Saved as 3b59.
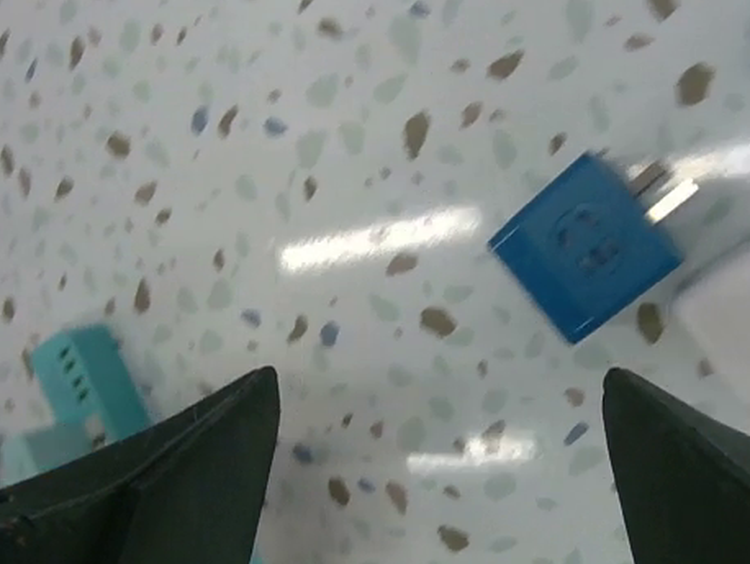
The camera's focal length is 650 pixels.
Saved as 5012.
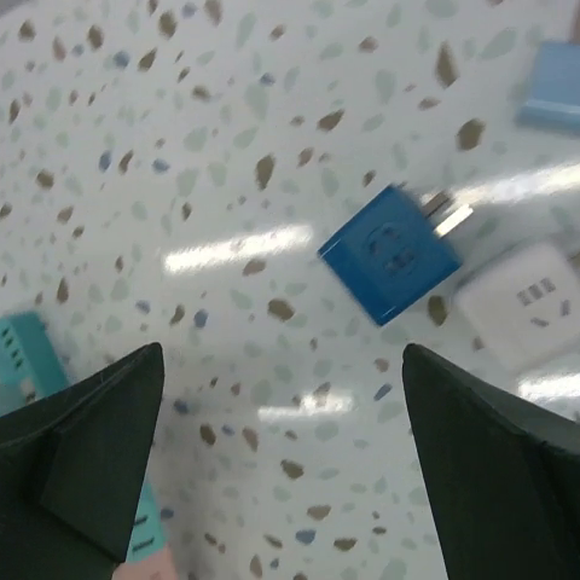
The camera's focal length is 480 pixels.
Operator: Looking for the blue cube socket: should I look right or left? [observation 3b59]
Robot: right
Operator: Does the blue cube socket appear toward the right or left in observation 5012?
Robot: right
